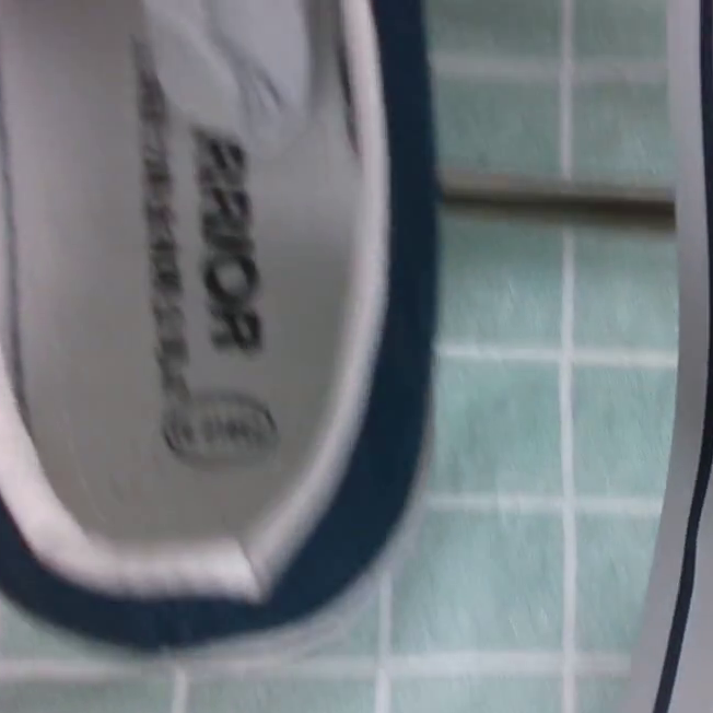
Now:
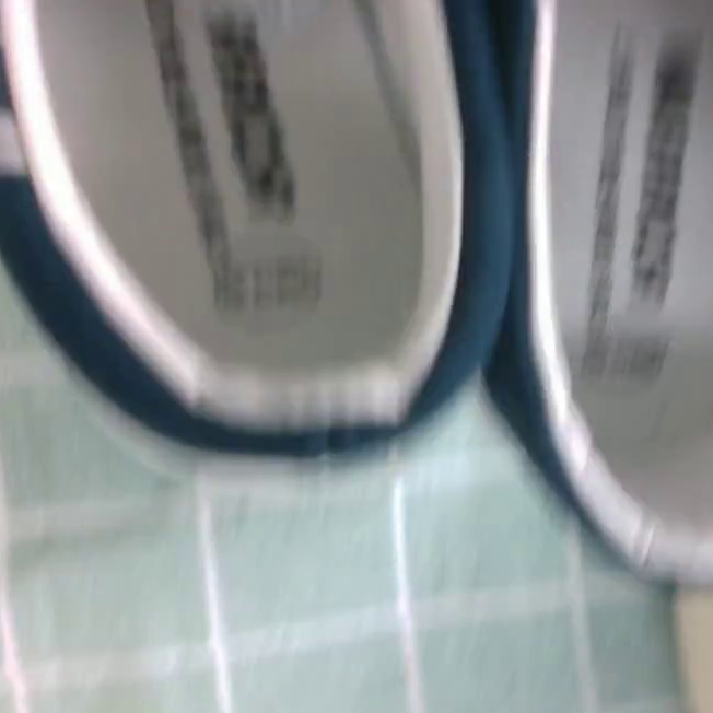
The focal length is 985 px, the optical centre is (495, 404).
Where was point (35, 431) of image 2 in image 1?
hidden
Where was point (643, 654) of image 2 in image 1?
out of view
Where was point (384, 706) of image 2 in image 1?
out of view
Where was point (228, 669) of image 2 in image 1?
out of view
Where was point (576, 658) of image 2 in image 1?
out of view
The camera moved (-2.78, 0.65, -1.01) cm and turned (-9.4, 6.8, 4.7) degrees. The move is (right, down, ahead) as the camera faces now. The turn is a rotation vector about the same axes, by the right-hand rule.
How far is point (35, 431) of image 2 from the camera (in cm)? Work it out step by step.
In image 1: hidden, so can't triangulate
Depth by eye ~ 24.7 cm
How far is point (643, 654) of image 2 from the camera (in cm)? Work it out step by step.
In image 1: out of view, so can't triangulate
Depth by eye ~ 28.3 cm
